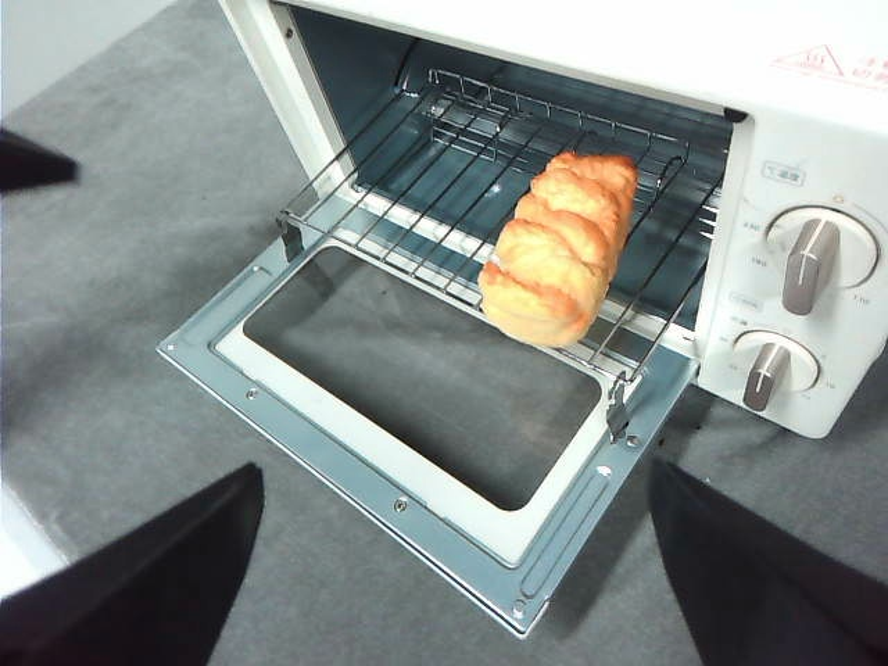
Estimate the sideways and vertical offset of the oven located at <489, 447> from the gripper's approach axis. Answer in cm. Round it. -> 2 cm right / 13 cm down.
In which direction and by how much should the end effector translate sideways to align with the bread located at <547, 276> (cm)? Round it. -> 4 cm right.
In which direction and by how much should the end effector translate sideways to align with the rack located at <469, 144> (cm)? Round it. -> 1 cm right.
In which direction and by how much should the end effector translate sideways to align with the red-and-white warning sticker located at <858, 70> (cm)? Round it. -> 12 cm right.
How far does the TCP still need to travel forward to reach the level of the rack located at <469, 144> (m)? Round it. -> Roughly 0.41 m.
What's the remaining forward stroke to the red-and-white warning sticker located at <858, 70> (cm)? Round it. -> Roughly 11 cm.
